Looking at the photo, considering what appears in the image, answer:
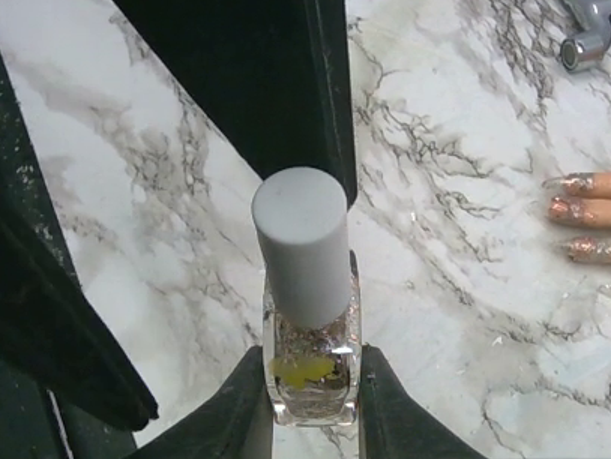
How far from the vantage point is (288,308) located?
0.362 feet

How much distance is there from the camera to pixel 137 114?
0.362 m

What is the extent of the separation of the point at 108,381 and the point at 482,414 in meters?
0.211

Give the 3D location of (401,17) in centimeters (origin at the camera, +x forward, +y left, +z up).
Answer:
(40.7, -6.5, 14.3)

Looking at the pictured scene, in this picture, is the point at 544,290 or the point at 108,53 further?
the point at 108,53

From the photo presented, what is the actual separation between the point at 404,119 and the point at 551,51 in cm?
11.9

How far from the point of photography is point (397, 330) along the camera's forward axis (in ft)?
0.932

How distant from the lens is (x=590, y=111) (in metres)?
0.360

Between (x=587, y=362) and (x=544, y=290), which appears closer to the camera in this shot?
(x=587, y=362)

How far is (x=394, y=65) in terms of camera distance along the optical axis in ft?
1.254

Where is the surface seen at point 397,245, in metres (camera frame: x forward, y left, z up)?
(0.311, -0.049, -0.008)

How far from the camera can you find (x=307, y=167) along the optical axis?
0.103m

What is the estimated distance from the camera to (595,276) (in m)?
0.298

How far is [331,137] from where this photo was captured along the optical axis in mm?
100

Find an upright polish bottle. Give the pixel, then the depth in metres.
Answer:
[303, 273], 0.100 metres

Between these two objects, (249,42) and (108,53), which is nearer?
(249,42)

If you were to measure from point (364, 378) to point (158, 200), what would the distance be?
0.764 ft

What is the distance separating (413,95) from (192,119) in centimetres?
13.4
